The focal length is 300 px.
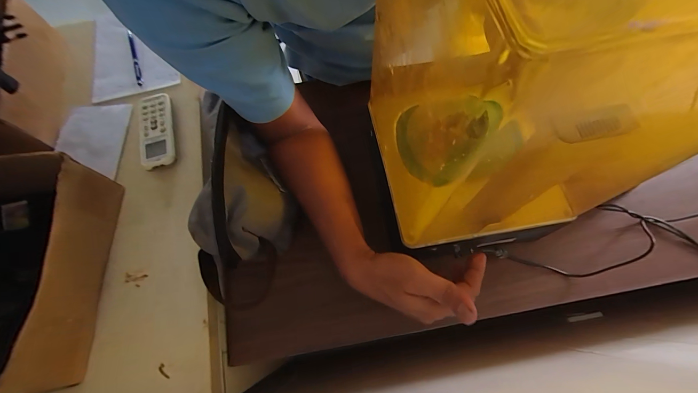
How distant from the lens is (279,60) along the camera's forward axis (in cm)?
34.5

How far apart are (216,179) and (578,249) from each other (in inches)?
19.80

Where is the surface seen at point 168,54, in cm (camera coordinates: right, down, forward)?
(-16.9, -13.3, 28.2)

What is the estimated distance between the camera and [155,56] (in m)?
0.54

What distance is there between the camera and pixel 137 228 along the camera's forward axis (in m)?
0.43

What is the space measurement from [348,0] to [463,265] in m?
0.33

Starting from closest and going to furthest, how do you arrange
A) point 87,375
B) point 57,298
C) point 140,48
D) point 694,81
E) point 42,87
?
point 694,81 → point 57,298 → point 87,375 → point 42,87 → point 140,48

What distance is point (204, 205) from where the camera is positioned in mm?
338

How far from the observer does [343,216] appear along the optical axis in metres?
0.38

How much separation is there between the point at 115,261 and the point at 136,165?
145 millimetres

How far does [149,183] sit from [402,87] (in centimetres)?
39.6

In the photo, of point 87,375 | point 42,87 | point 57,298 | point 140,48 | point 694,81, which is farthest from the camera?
point 140,48

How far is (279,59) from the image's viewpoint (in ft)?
1.13

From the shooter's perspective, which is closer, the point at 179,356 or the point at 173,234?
the point at 179,356

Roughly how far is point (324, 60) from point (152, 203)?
1.137ft

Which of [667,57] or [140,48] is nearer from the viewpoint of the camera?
[667,57]

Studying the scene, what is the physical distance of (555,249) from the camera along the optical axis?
0.44 m

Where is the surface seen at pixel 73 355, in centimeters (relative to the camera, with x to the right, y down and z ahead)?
(-31.8, 18.3, 34.6)

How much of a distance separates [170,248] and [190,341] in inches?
5.23

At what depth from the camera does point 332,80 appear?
1.788 ft

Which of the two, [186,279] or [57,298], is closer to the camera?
[57,298]

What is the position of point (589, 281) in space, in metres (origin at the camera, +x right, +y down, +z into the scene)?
(0.328, 0.116, 0.409)

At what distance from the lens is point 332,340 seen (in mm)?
464
